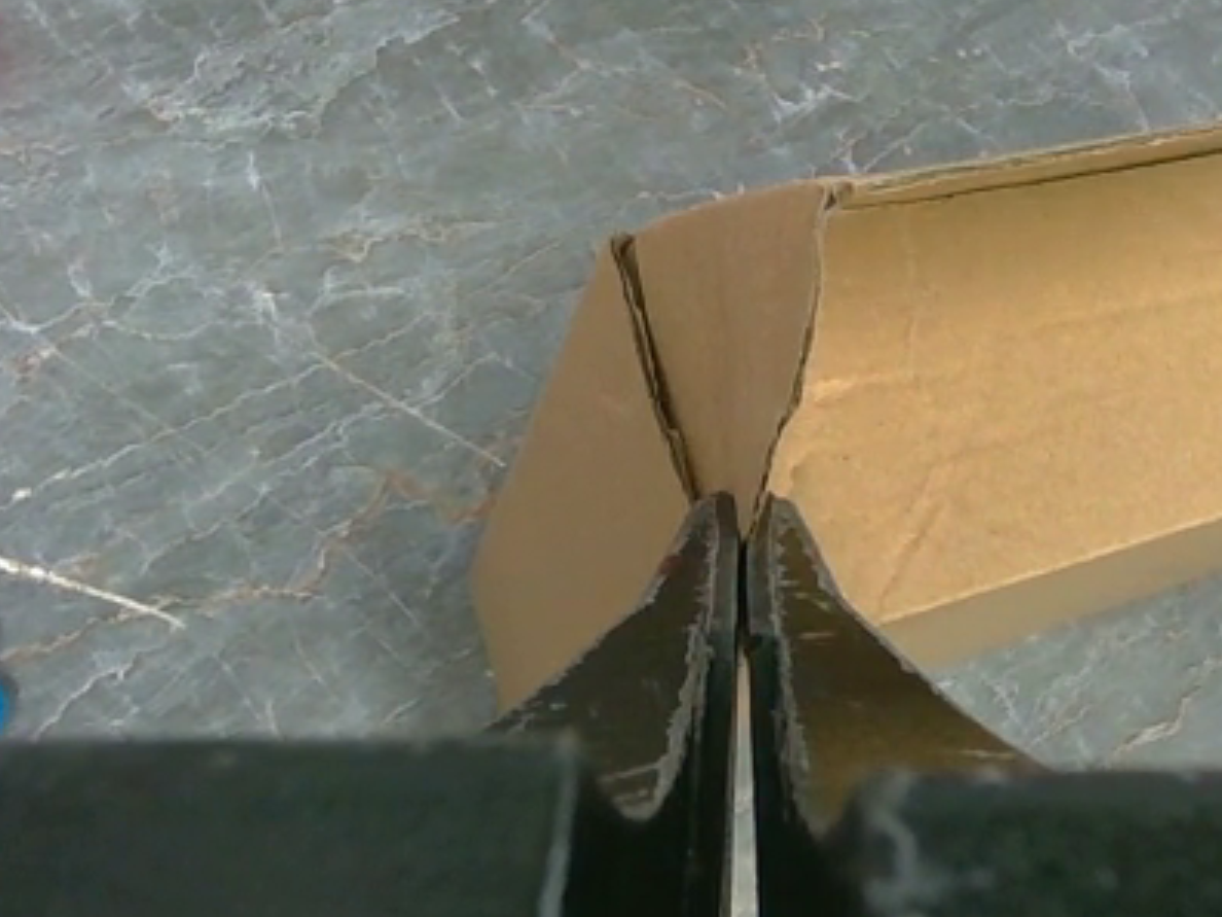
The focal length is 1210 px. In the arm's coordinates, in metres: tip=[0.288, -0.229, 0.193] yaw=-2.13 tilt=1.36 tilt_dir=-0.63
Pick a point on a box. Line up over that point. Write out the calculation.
Box: pixel (1056, 384)
Where the gripper would land: (747, 532)
Offset right in the picture ≈ 0.049 m
Offset up in the picture ≈ 0.029 m
Picture right, in the arm's axes = (cos(yaw), sin(yaw)) = (cos(-2.13), sin(-2.13)) = (-0.531, -0.848)
Picture up, in the arm's axes = (-sin(yaw), cos(yaw)) = (0.848, -0.531)
Move = offset right × picture right + offset up × picture up = 0.049 × (-0.531, -0.848) + 0.029 × (0.848, -0.531) = (-0.001, -0.057) m
New position = tip + move = (0.288, -0.229) + (-0.001, -0.057) = (0.287, -0.286) m
Length of the move = √((-0.001)² + (-0.057)²) = 0.057 m
Lined up before moving (within 0.02 m)? 0.057 ≥ 0.02, so no
